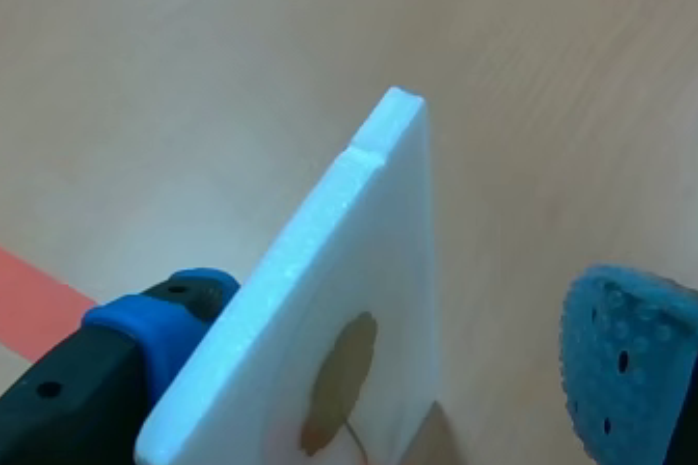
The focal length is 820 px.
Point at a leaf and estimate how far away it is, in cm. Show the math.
Pixel: (343, 372)
Opposite edges: (308, 454), (368, 315)
Size in the image = sqrt((368 - 308)^2 + (454 - 315)^2) = 151 px
Real size: about 2.1 cm
Distance from the camera = focal length * real size / size in the image = 820 * 2.1 / 151 = 11.4 cm
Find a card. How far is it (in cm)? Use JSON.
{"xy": [329, 285], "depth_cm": 9.8}
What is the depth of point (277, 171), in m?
0.20
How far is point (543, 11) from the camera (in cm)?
22.7
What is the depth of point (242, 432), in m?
0.09
